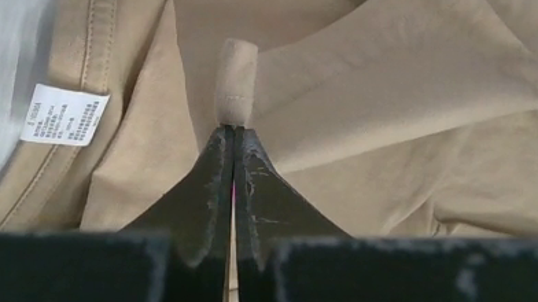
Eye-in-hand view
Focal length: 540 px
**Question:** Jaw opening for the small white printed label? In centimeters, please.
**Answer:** 3.1

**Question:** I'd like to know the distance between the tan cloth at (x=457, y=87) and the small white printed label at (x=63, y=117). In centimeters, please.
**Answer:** 19.1

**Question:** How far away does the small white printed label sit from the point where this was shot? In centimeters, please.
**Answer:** 23.9

